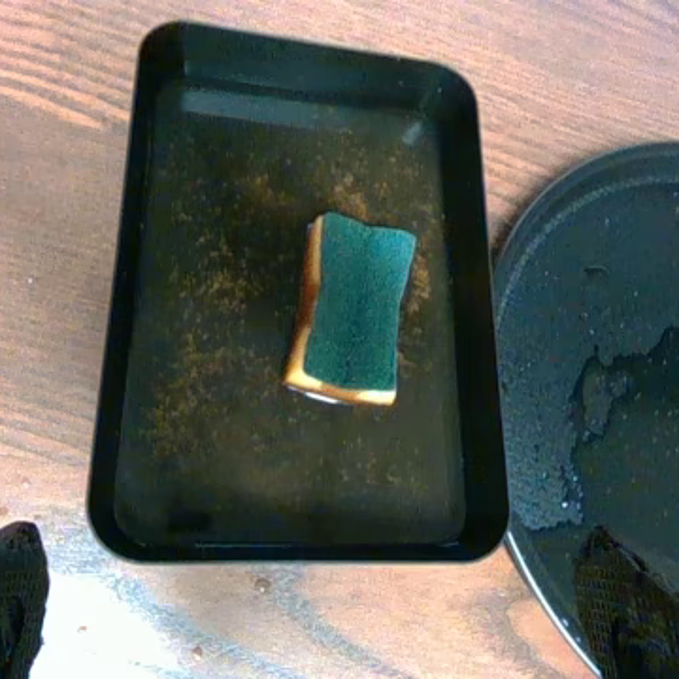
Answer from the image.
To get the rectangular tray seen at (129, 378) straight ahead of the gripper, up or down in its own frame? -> down
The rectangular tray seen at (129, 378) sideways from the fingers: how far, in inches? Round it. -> left 3
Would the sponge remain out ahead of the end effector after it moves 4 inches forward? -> yes
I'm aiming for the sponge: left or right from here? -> right
